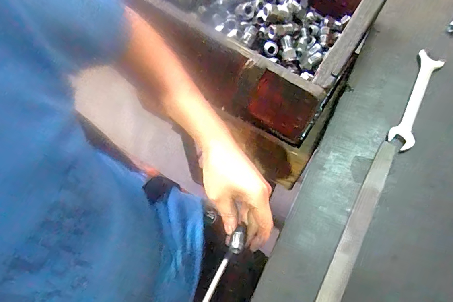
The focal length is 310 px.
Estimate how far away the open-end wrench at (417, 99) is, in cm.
43.0
